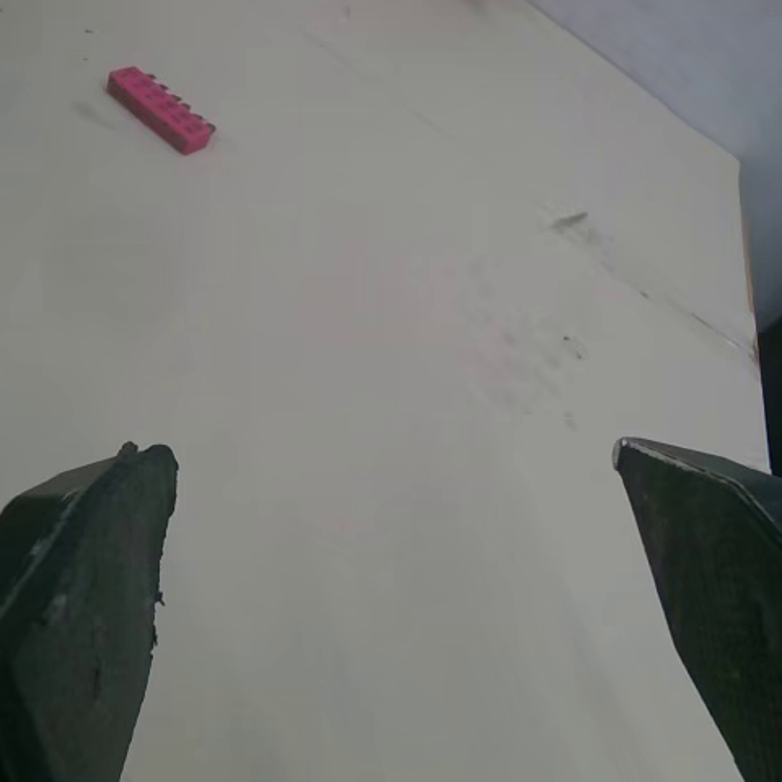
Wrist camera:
how long the bit holder is? (in cm) It comes to about 4.9 centimeters.
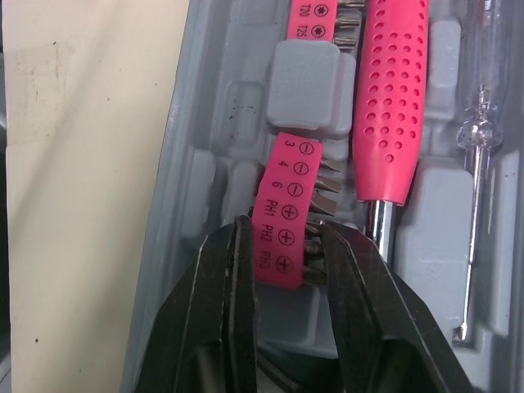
how long the pink bit strip is? (in cm) It comes to about 4.7 centimeters.
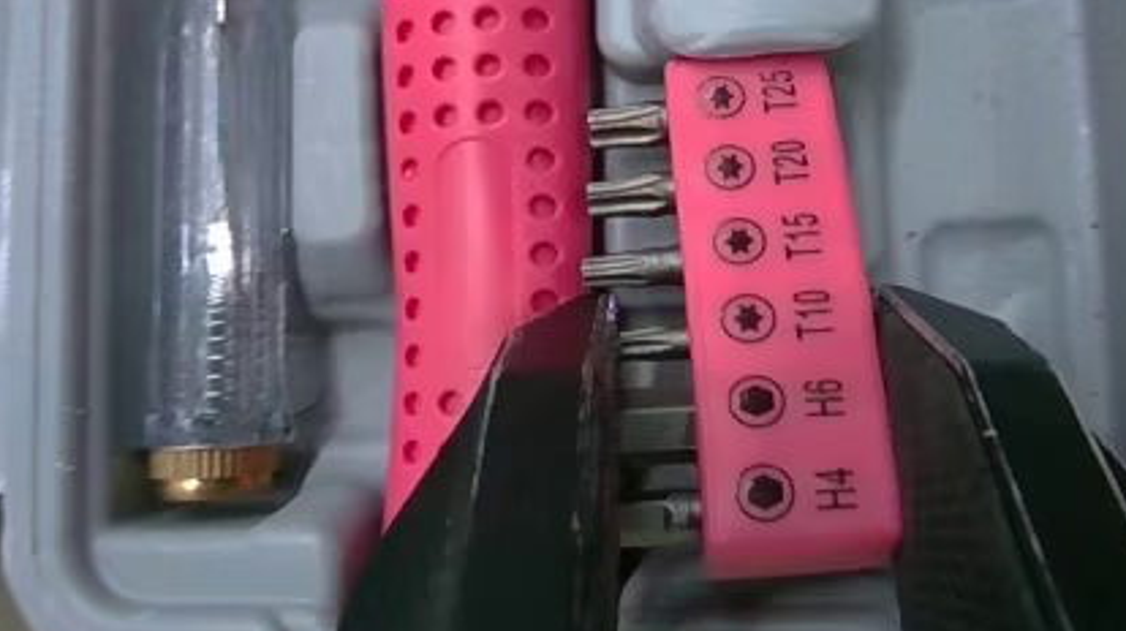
how long the pink bit holder is? (in cm) It comes to about 4.8 centimeters.
